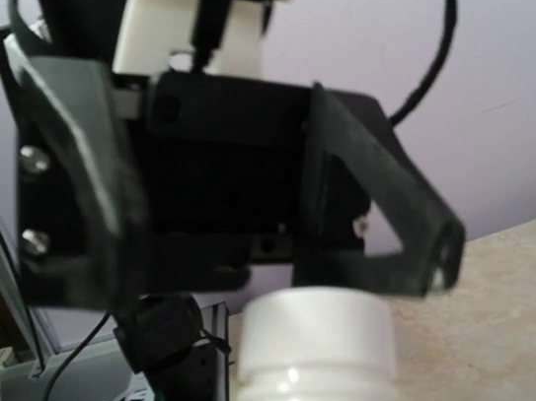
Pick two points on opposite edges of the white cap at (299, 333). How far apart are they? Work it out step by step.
True size: about 2.7 cm
Endpoints: (242, 334), (393, 332)
Apparent size = sqrt((393 - 242)^2 + (334 - 332)^2) = 151 px
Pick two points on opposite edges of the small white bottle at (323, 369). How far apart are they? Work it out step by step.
True size: about 2.7 cm
Endpoints: (238, 369), (396, 369)
Apparent size = 396 - 238 = 158 px
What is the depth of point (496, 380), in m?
0.46
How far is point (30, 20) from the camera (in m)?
0.57
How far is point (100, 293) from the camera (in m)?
0.08
